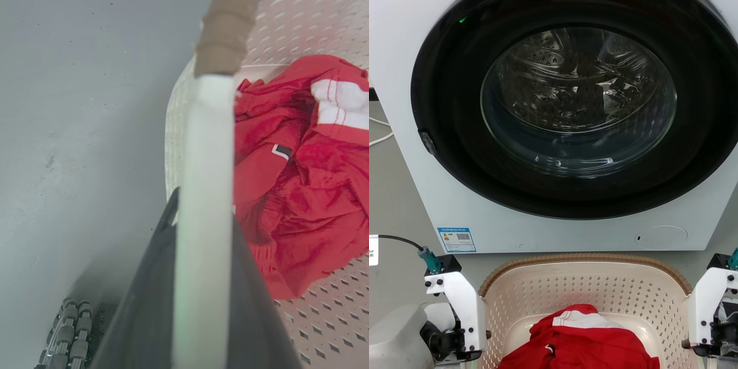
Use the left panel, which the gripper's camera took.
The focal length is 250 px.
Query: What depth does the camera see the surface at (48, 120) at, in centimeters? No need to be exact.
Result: ~37 centimeters.
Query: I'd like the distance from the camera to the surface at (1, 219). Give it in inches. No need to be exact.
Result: ~15 inches.
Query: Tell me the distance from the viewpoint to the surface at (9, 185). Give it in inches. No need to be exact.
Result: ~15 inches.
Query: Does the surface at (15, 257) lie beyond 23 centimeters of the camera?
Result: Yes.
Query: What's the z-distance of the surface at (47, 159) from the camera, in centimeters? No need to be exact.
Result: ~38 centimeters.
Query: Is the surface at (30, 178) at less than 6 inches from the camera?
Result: No.
